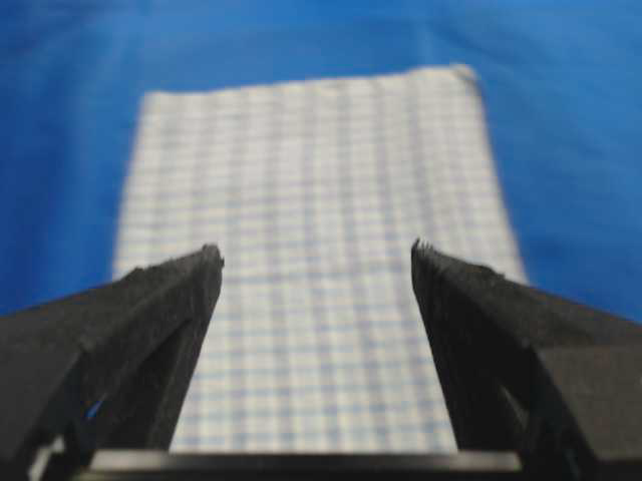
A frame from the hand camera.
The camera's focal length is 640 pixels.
* **measured depth of point <495, 37>:** 53.2 centimeters
* **point <515, 106> camera depth:** 48.4 centimeters
* **farther from viewpoint point <55, 119> vs point <122, 231>:** point <55, 119>
* **depth to point <426, 64>:** 51.8 centimeters
* **camera-to-point <518, 147> distance:** 45.9 centimeters
* **d(point <426, 64>, point <410, 118>):** 6.4 centimeters
* **point <410, 118> distance from lens:** 48.3 centimeters
